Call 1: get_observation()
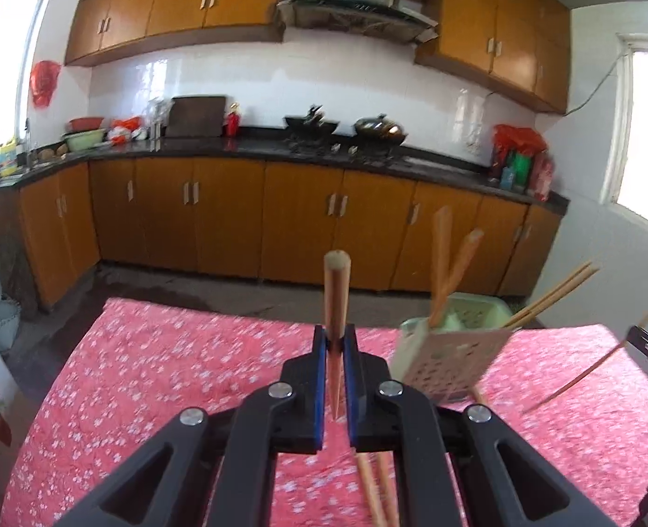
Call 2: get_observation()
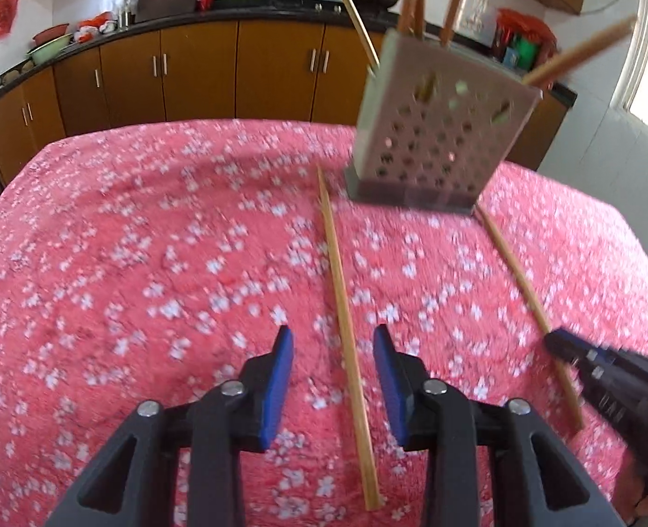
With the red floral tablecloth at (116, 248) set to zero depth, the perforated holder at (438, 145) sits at three centimetres.
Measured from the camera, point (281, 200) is twenty-two centimetres away.
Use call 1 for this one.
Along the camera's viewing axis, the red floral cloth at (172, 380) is thirty-one centimetres out.
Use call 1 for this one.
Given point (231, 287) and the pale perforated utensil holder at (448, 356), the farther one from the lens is point (231, 287).
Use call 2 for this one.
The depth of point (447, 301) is eighteen centimetres.
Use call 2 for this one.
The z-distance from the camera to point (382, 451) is twelve centimetres.
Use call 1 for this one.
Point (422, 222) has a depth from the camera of one hundred forty-five centimetres.
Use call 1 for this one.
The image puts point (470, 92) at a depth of one hundred fifty-nine centimetres.
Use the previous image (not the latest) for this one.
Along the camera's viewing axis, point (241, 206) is one hundred thirty-eight centimetres out.
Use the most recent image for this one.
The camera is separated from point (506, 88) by fifteen centimetres.
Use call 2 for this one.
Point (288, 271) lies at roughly eighteen centimetres from the camera.
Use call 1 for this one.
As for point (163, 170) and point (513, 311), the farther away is point (513, 311).
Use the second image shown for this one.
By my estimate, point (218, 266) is seventeen centimetres from the camera.
